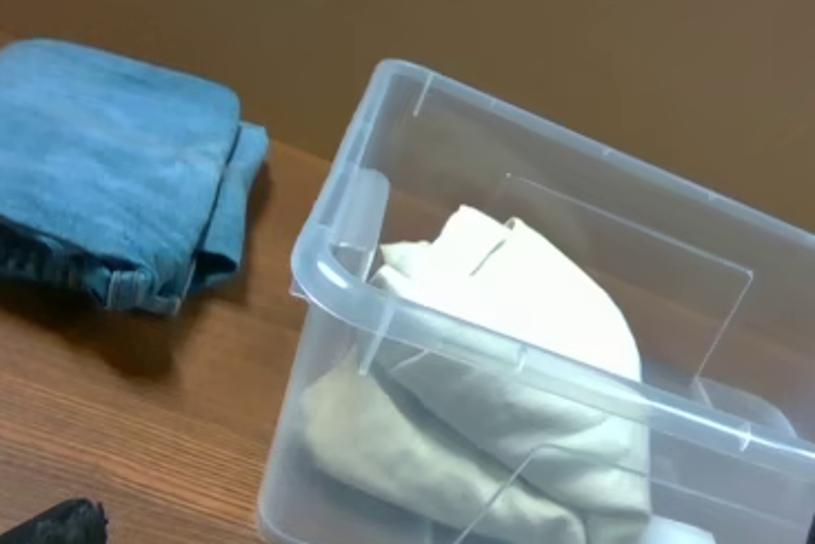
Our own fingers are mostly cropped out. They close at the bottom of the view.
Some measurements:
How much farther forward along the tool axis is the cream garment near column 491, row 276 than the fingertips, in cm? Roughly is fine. 26 centimetres
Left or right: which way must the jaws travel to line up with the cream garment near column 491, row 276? Right
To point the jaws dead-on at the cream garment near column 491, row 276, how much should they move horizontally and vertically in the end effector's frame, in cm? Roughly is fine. Right by 1 centimetre, down by 9 centimetres
